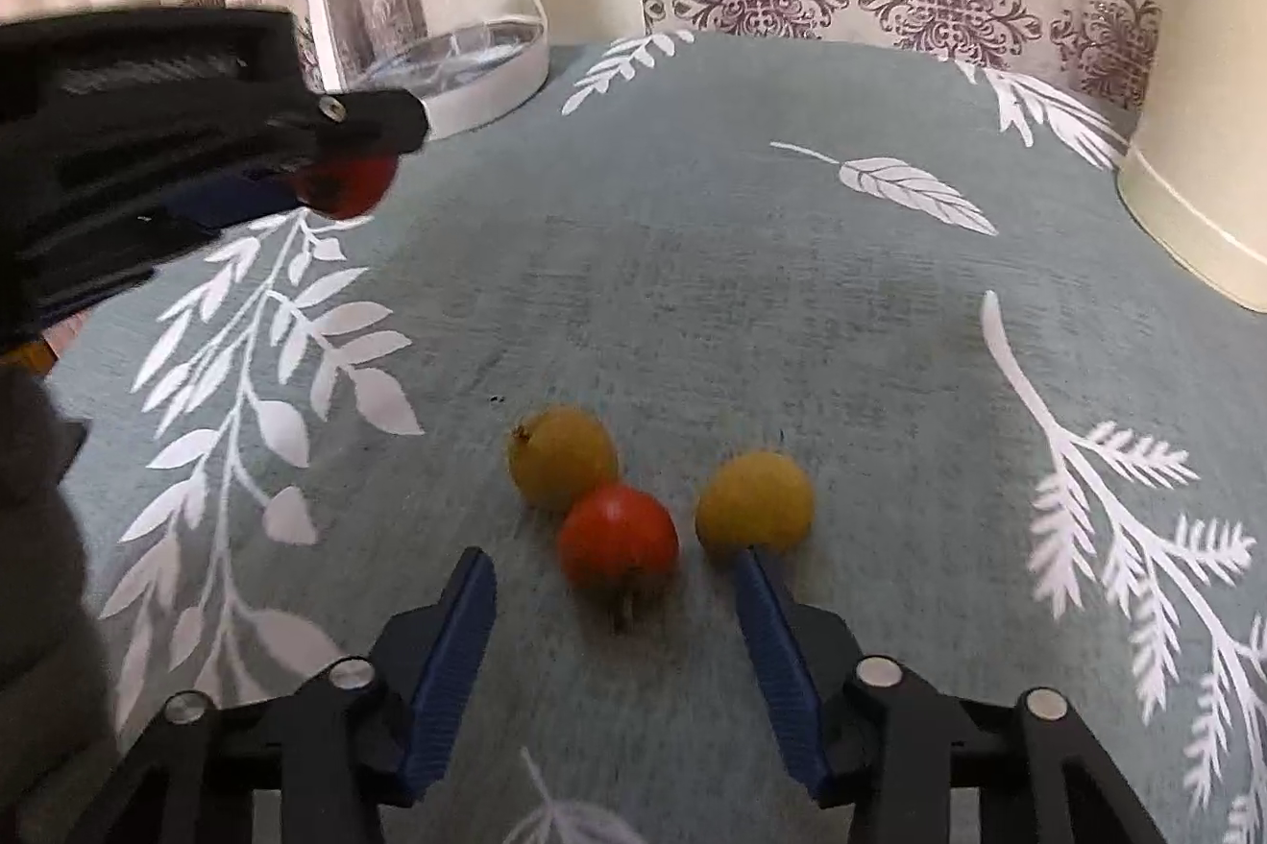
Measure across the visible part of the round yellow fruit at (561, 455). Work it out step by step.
Real span: about 2.6 cm
Opposite edges: (516, 484), (605, 427)
Span in pixels = sqrt((605 - 516)^2 + (484 - 427)^2) = 106 px
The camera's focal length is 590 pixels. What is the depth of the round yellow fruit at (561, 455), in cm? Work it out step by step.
Distance = focal length * real span / span in pixels = 590 * 2.6 / 106 = 14.5 cm
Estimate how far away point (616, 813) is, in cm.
10.2
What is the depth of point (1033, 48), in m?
0.301
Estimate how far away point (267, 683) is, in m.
0.128
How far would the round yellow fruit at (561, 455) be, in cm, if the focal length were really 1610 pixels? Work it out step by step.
Distance = focal length * real span / span in pixels = 1610 * 2.6 / 106 = 39.5 cm
